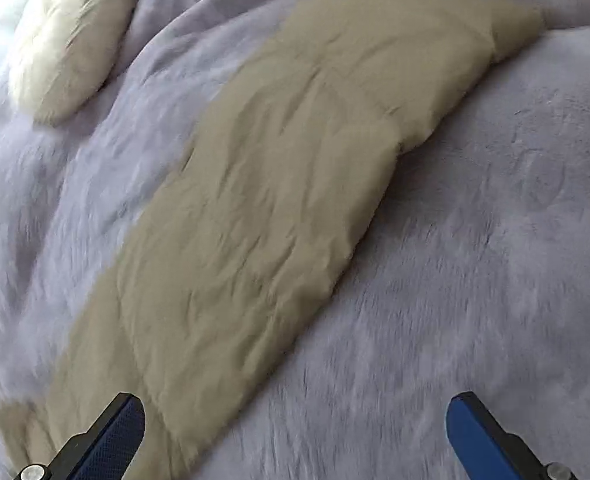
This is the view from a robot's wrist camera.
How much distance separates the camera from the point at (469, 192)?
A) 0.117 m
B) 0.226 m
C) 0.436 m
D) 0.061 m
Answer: A) 0.117 m
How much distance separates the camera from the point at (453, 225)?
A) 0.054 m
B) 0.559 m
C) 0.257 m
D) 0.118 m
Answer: D) 0.118 m
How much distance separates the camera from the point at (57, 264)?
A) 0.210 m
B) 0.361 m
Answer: B) 0.361 m
